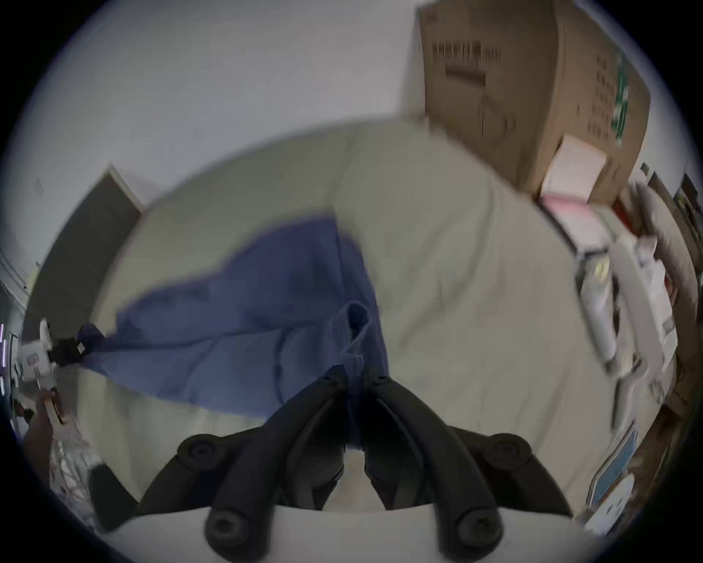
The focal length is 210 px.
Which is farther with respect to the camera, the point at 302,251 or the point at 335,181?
the point at 335,181

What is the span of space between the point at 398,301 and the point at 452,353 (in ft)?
0.256

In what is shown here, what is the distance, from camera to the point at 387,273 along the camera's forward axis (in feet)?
0.770

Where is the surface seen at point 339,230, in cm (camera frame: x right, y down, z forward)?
(-1.7, -7.0, 27.9)

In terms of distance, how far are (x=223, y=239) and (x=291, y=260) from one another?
0.171 m

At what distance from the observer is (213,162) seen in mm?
630

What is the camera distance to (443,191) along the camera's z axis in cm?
30.1

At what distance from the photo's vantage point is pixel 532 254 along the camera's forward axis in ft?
0.720

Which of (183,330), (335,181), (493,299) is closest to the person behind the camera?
(493,299)

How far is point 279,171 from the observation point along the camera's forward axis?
1.375ft

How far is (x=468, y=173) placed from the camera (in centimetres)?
32.3

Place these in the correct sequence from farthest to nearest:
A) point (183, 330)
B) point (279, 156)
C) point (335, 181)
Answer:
point (279, 156), point (335, 181), point (183, 330)

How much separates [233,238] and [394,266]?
272mm

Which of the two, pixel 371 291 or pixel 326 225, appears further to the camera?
pixel 326 225

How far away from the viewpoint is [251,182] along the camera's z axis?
1.380 feet

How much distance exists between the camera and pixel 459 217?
0.267 metres

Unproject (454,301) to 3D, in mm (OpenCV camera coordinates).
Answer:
(111, 22, 206)

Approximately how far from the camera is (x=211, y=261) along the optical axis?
0.297 metres

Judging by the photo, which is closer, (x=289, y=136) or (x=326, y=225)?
(x=326, y=225)

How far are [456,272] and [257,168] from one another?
1.725 feet

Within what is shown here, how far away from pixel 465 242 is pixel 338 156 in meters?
0.334

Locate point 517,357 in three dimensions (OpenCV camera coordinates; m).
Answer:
(0.174, 0.080, 0.163)

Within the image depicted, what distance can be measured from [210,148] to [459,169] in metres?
0.941
